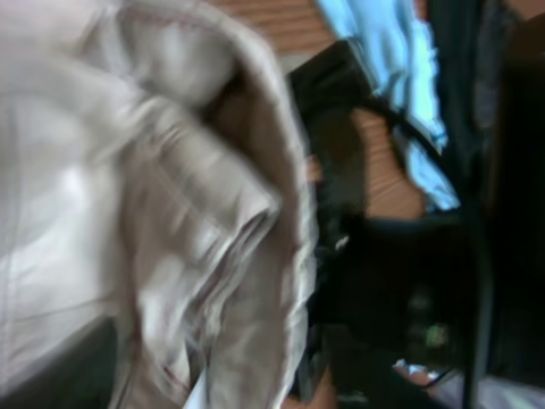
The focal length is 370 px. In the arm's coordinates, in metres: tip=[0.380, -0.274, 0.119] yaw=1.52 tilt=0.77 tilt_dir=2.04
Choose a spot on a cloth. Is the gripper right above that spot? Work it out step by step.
Cloth: at (380, 24)
Where the gripper would land: (74, 252)
Offset right in the image ≈ 0.265 m
Offset up in the image ≈ 0.172 m
Image right, in the arm's axes = (cos(yaw), sin(yaw)) = (cos(1.52), sin(1.52)) = (0.051, 0.999)
Image up, in the arm's axes = (-sin(yaw), cos(yaw)) = (-0.999, 0.051)
Move = offset right * image right + offset up * image up = 0.265 * (0.051, 0.999) + 0.172 * (-0.999, 0.051) = (-0.158, 0.274) m
New position = tip + move = (0.380, -0.274) + (-0.158, 0.274) = (0.222, 0.000) m
Distance to move = sqrt((-0.158)^2 + 0.274^2) = 0.316 m
Lined up (within 0.02 m)? 0.316 >= 0.02, so no
